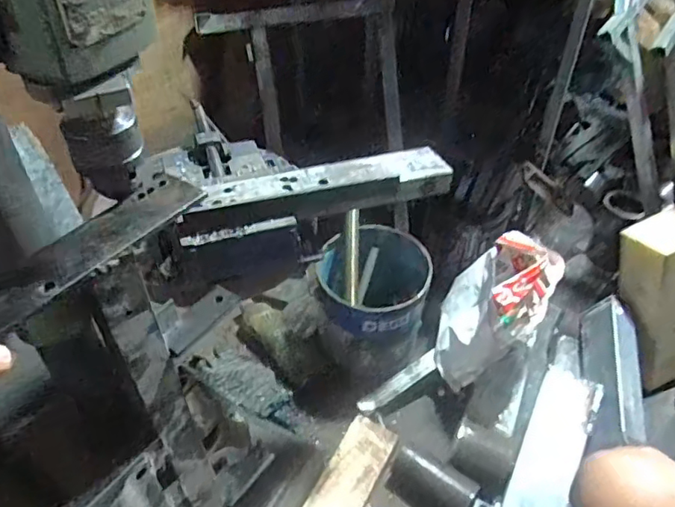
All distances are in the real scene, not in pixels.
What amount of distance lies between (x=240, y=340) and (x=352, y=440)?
31.4cm

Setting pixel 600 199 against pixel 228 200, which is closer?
pixel 228 200

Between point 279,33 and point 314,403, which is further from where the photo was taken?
point 279,33

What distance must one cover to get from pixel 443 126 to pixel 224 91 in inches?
18.86

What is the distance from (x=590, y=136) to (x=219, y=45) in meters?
0.892

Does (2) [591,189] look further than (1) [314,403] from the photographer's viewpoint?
Yes

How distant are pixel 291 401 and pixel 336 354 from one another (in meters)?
0.117

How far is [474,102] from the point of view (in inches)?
43.43

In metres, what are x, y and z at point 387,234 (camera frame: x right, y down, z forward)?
(0.089, -0.034, 1.013)

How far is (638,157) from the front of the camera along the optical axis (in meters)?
1.024

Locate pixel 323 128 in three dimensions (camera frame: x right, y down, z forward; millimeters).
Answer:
(-35, -308, 1382)

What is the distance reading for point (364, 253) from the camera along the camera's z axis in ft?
3.315

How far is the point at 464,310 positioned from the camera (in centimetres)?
95.6

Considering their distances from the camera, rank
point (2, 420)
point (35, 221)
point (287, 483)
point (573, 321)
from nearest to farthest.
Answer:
1. point (35, 221)
2. point (287, 483)
3. point (2, 420)
4. point (573, 321)

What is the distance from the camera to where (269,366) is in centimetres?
102.1

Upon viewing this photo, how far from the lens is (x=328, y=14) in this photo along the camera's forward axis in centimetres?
116.5

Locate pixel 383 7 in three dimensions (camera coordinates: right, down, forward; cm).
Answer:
(8.9, -48.0, 109.9)

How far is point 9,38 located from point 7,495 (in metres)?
0.846

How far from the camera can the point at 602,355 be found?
0.929 m

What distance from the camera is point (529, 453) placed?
896 mm

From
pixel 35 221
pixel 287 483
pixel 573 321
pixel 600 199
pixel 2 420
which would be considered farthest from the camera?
pixel 600 199

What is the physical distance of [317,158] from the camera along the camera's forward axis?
4.707 ft

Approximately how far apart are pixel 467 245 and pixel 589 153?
490 millimetres
